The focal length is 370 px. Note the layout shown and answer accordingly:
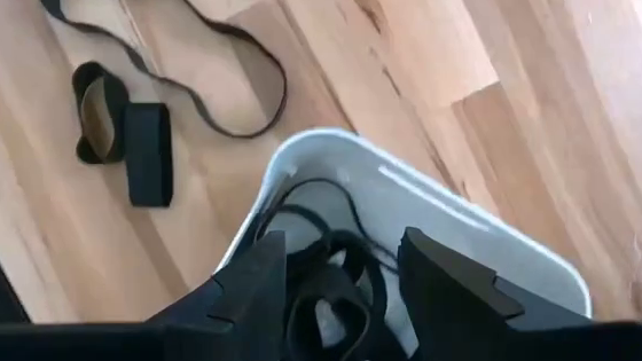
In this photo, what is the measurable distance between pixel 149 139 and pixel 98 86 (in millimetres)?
47

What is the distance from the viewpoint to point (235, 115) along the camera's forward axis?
0.709 feet

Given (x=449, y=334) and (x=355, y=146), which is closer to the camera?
(x=449, y=334)

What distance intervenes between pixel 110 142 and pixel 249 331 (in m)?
0.19

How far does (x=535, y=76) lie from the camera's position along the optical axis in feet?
0.72

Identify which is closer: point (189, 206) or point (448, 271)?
point (448, 271)

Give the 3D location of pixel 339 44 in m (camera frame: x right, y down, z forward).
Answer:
(0.011, -0.079, 0.216)

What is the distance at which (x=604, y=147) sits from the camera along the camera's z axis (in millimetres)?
224

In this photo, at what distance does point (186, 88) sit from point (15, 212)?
12.7 centimetres

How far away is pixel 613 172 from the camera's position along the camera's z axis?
225mm

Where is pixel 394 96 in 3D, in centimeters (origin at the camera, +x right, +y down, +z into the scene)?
(4.3, -4.9, 21.8)

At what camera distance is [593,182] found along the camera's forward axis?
225mm

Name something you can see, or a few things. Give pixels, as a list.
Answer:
- whitish basket (477, 234)

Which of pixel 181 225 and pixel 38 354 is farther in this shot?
pixel 181 225

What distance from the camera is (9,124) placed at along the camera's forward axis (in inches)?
8.35

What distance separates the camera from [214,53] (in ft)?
0.70

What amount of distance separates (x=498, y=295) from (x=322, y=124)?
0.16 metres

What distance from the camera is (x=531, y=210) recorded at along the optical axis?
225 millimetres
